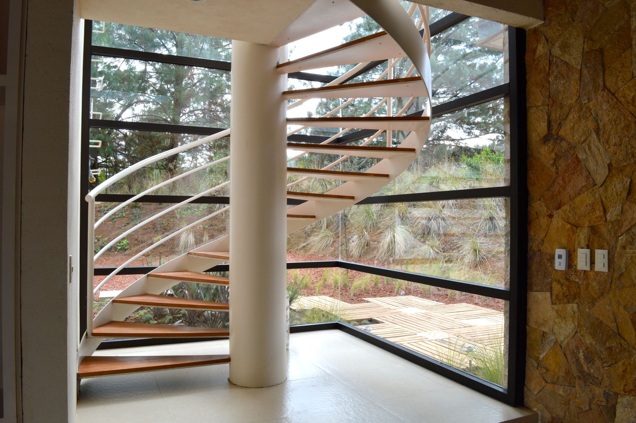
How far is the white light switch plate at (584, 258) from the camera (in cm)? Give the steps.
Edge pixels: (584, 248), (583, 270)
True span ≈ 12.2 cm
Span in pixels = √((584 - 583)² + (270 - 248)²) = 22 px
Focal length ≈ 470 px
Depth = focal length × true span / span in pixels = 470 × 12.2 / 22 = 260.6 cm
